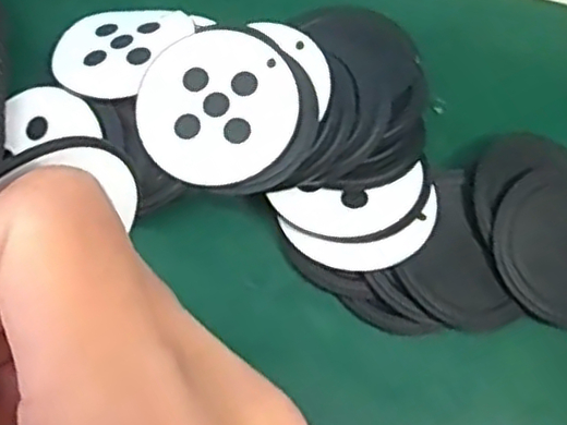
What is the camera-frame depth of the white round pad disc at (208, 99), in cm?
29.1
